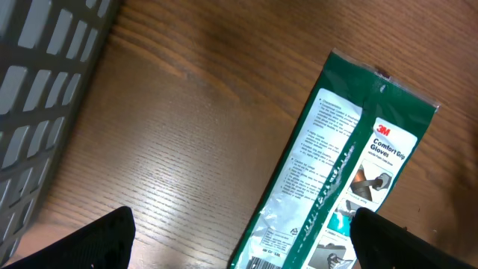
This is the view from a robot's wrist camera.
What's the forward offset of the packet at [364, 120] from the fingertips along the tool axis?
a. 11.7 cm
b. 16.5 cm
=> b
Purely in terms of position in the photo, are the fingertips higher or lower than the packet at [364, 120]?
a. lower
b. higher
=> a
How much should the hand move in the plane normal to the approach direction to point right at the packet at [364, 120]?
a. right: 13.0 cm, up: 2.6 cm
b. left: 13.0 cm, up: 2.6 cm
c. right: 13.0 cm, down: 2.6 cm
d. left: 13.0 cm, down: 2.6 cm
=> c
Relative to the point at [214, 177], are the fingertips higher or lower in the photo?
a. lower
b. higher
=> a
